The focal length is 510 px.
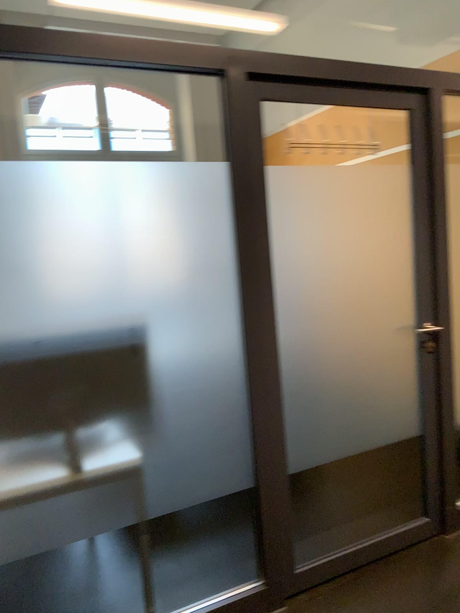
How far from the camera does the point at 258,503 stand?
2.07 metres

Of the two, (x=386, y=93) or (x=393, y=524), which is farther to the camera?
(x=393, y=524)

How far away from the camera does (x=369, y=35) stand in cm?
396

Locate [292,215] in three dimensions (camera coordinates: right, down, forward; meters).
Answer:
(0.24, -0.35, 2.00)

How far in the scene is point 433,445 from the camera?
239 cm

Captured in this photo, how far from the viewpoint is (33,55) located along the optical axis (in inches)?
59.9

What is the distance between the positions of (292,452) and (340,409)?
28 cm

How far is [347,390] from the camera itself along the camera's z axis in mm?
2184

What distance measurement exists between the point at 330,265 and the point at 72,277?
104cm

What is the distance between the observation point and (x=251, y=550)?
2.39 metres

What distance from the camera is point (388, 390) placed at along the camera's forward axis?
2287 millimetres

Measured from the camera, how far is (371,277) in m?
2.21

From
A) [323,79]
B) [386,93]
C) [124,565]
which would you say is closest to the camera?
[323,79]

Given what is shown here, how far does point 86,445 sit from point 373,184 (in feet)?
5.01

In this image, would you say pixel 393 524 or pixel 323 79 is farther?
pixel 393 524

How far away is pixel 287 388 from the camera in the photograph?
2043 mm

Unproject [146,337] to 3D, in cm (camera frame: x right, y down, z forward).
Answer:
(-29, 11, 175)

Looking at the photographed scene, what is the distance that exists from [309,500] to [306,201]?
5.58ft

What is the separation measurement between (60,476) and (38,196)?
90cm

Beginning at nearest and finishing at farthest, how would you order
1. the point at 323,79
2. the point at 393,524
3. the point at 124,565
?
the point at 323,79 → the point at 124,565 → the point at 393,524

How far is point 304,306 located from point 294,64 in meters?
0.92

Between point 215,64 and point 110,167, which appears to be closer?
point 110,167

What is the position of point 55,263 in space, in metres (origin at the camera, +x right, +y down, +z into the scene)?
(-0.55, -0.13, 1.61)
